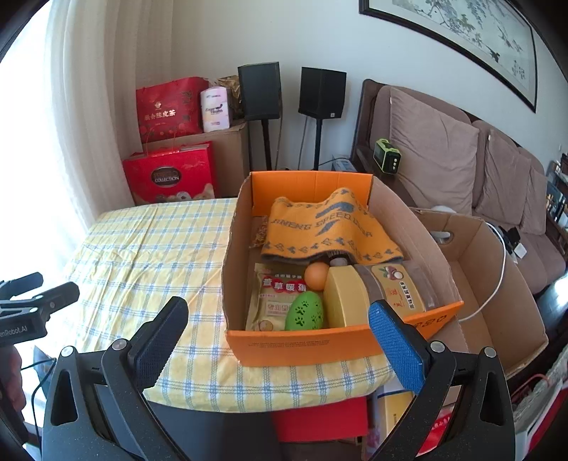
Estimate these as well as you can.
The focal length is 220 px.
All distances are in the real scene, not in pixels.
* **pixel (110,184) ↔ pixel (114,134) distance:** 6 inches
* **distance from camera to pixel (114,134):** 18 inches
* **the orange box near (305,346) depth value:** 7 inches
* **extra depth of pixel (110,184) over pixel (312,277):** 9 inches
